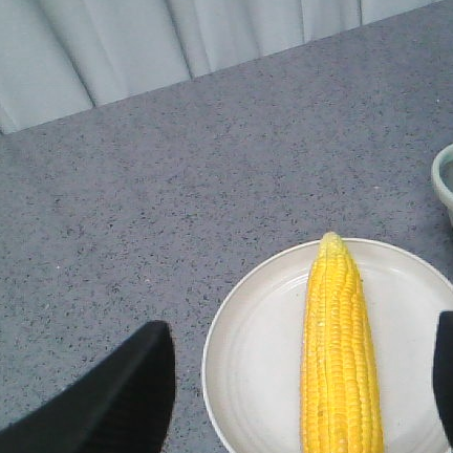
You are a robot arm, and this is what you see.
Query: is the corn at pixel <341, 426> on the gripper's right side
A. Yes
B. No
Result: A
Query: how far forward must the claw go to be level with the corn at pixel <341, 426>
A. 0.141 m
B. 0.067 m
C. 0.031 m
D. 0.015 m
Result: A
